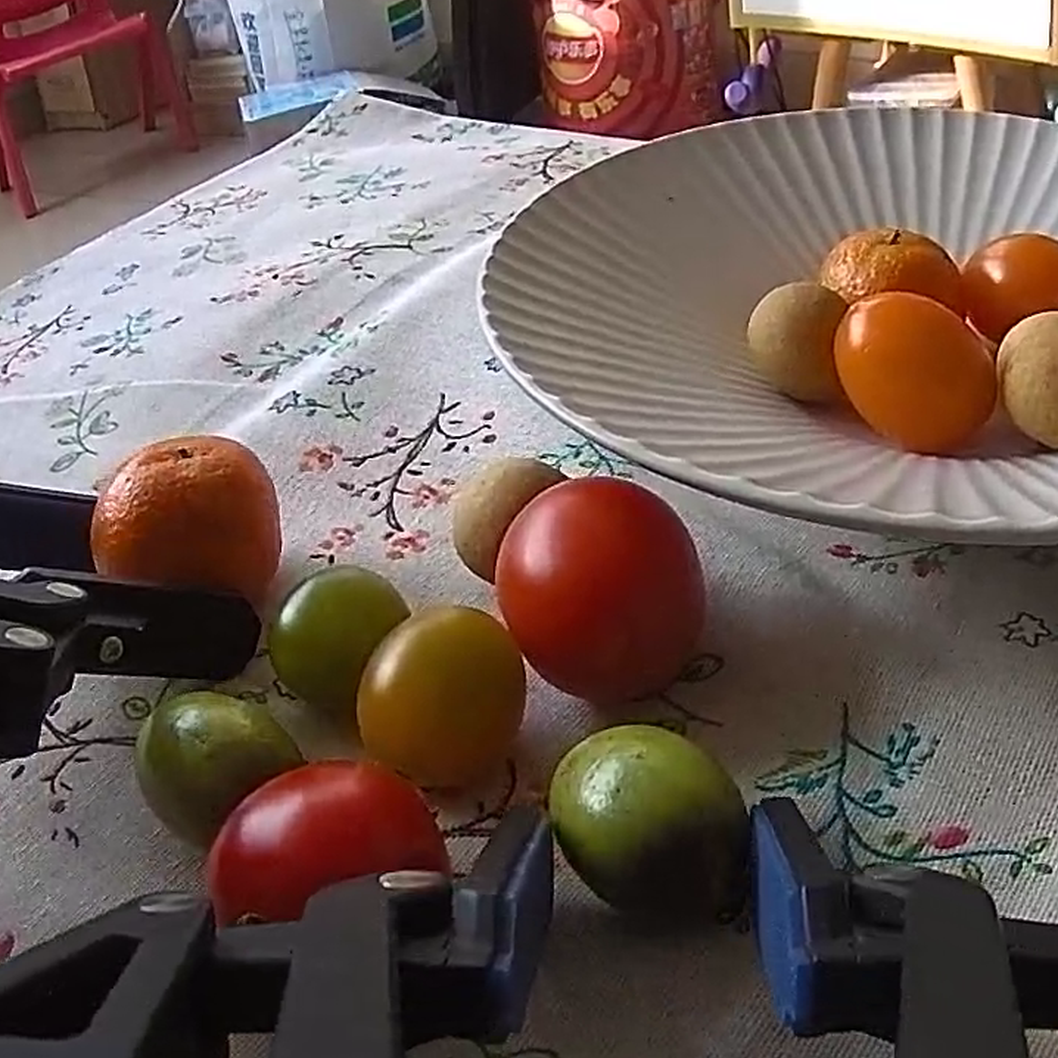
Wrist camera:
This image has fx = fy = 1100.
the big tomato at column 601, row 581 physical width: 3.4 cm
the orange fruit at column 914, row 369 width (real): 3.6 cm
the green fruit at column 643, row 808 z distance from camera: 14.0 cm
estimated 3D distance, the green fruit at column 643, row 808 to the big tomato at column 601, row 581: 4.6 cm
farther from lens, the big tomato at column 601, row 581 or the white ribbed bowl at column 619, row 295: The white ribbed bowl
